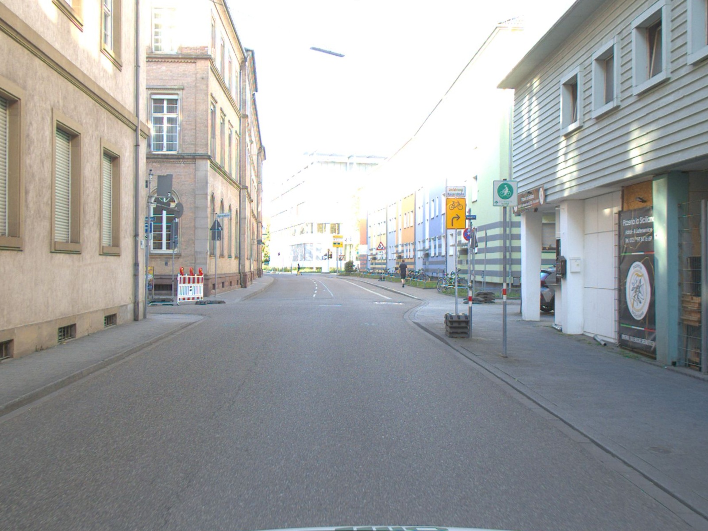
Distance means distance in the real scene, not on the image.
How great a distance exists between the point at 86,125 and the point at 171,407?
7900 millimetres

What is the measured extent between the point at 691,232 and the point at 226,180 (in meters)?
29.0

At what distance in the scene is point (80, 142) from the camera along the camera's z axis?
13877 millimetres

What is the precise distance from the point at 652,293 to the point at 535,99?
7373 mm

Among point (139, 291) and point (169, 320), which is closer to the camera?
point (139, 291)

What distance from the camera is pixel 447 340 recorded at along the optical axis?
14.8 metres

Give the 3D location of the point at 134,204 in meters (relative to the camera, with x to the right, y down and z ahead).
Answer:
(-5.59, -1.48, 18.18)

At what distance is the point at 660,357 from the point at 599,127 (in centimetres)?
446

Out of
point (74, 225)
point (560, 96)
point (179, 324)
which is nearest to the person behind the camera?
point (74, 225)

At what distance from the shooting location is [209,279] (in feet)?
103

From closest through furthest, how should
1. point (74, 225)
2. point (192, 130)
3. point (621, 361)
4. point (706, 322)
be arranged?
point (706, 322)
point (621, 361)
point (74, 225)
point (192, 130)

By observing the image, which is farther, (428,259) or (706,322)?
(428,259)

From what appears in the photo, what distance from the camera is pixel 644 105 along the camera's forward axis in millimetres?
12018

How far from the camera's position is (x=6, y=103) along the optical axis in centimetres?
1051

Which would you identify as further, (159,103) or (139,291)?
(159,103)

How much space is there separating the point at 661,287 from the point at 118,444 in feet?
29.8

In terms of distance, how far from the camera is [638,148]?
12.2 metres

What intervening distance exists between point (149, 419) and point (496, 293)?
1053 inches

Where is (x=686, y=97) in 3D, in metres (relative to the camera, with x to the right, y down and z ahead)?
(4.93, -2.37, 10.60)

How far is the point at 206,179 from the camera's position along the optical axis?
31.6 metres

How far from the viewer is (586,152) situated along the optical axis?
14.7 metres

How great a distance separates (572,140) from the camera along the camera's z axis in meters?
15.5

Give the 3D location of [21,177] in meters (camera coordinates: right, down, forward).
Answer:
(-5.16, -1.30, 11.07)
